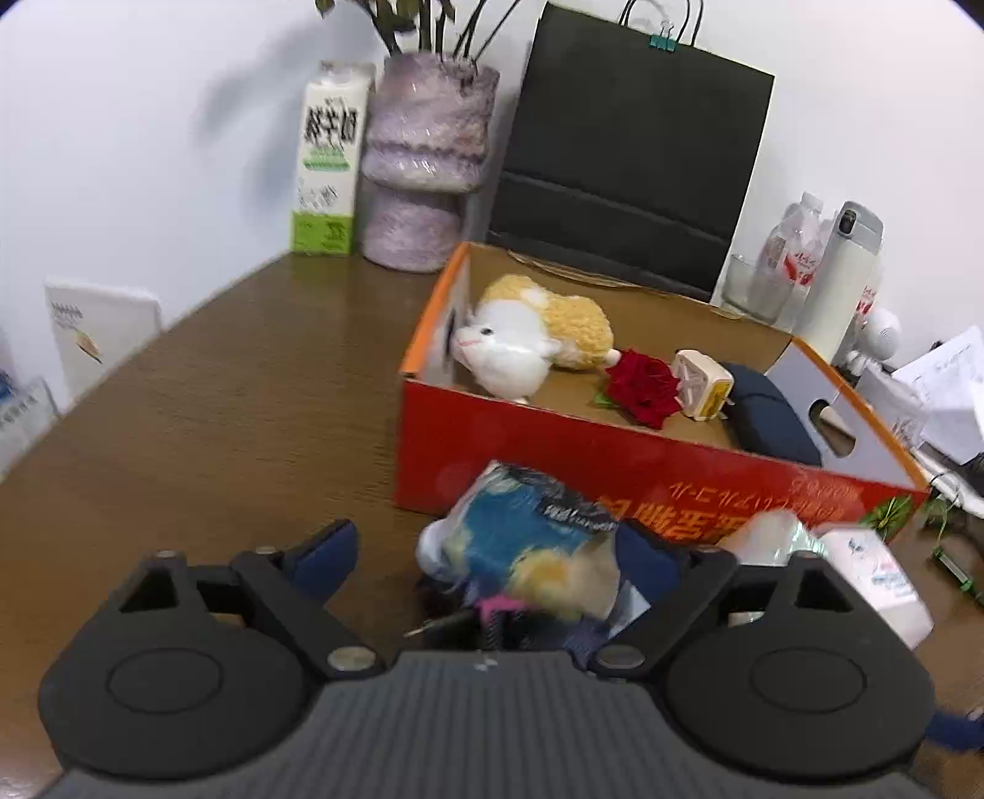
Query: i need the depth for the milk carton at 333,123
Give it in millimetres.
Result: 393
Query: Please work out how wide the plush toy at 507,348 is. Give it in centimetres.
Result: 6.1
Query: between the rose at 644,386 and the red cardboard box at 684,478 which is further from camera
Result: rose
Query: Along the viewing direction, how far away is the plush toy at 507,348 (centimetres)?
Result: 27.0
